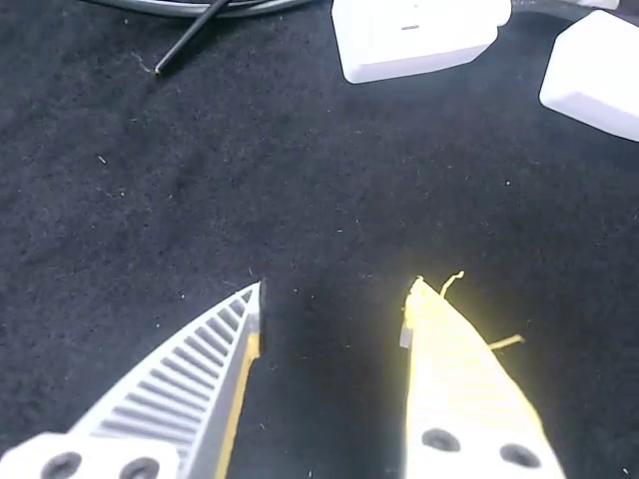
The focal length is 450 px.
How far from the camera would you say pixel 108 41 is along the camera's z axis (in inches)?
6.06

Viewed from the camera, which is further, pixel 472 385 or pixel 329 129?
pixel 329 129

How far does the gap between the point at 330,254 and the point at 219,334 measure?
0.201ft

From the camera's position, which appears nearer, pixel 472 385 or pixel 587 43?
pixel 472 385

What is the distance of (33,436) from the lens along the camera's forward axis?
5.64 inches

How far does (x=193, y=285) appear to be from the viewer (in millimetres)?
151

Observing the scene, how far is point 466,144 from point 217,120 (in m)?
0.089

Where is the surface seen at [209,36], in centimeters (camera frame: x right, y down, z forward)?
(-3.4, -6.8, 15.8)

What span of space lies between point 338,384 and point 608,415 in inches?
3.91

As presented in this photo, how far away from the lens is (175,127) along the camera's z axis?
6.07 inches

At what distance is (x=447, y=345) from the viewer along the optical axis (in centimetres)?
9.9

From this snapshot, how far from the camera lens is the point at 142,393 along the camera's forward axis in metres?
0.086

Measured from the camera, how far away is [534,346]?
0.162 meters

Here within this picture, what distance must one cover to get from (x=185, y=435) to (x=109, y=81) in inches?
4.83

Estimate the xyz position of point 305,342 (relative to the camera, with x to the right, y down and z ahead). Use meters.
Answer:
(-0.001, 0.037, 0.153)

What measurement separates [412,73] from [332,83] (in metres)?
0.028

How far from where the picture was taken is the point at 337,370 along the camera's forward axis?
15.4 cm

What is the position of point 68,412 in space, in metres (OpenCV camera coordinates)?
(-0.076, 0.057, 0.145)

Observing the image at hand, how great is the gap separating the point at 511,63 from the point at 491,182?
0.045 metres

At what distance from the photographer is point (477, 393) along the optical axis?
0.279 ft
